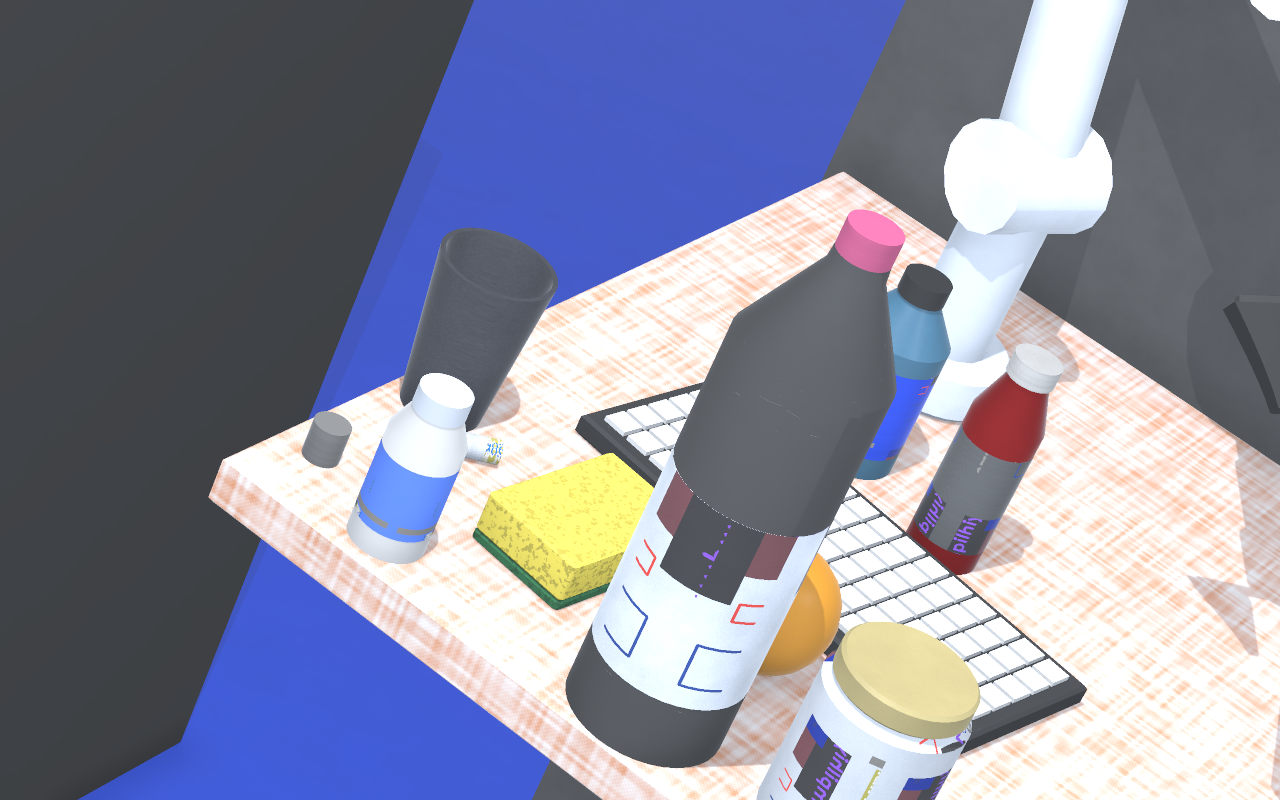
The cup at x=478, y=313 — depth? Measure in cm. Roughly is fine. 195 cm.
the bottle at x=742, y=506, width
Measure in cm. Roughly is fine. 9 cm.
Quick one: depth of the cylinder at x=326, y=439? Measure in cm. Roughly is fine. 192 cm.
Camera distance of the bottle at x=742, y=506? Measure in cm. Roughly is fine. 174 cm.
